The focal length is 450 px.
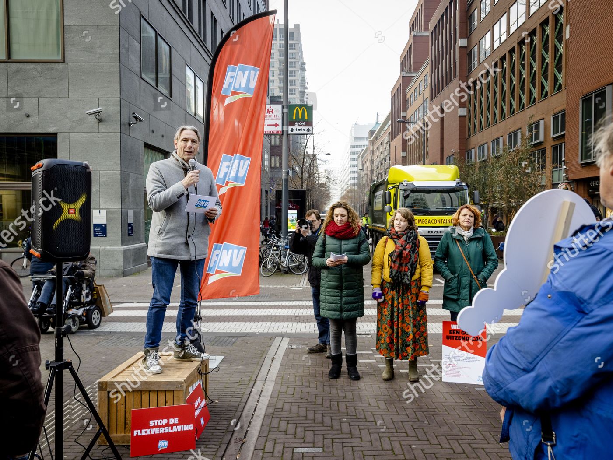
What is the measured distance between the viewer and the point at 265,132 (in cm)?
1500

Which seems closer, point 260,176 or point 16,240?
point 260,176

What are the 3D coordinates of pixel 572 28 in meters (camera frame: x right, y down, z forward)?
(13.40, -10.12, 22.71)

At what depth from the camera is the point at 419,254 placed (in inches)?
201

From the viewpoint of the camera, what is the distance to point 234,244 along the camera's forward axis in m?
5.25

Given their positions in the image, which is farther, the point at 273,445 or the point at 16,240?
the point at 16,240

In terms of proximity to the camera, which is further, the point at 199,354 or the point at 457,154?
the point at 457,154

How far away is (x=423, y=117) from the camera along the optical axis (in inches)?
2291

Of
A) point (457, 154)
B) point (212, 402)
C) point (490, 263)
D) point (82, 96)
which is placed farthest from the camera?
point (457, 154)

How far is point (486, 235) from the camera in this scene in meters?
5.34

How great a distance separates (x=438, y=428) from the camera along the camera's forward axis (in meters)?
3.92

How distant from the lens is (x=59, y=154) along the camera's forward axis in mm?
13762

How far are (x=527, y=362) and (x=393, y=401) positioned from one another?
343 centimetres

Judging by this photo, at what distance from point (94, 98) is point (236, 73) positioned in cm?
1027

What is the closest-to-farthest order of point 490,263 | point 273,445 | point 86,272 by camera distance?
point 273,445 < point 490,263 < point 86,272

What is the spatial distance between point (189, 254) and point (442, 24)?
55342mm

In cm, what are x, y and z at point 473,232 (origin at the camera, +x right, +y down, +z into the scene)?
(194, 3, 525)

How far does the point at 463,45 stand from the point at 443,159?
41.5 feet

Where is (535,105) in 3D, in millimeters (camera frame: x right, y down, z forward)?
(15355, -8337, 30304)

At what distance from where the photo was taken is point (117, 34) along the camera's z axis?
1364 centimetres

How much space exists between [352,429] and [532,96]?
3306 cm

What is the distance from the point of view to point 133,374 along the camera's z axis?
12.0 feet

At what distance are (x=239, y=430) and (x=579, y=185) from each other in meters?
24.3
